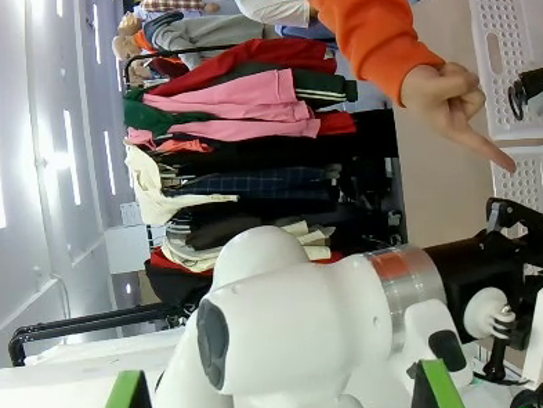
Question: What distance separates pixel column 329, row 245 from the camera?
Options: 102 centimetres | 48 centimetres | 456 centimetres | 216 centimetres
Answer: 216 centimetres

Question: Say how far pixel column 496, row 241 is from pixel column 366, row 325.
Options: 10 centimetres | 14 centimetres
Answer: 14 centimetres

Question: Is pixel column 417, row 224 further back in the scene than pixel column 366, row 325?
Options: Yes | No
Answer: Yes

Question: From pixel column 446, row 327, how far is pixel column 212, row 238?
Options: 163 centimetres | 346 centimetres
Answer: 163 centimetres

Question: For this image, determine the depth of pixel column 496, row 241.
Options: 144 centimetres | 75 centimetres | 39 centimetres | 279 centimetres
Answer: 39 centimetres

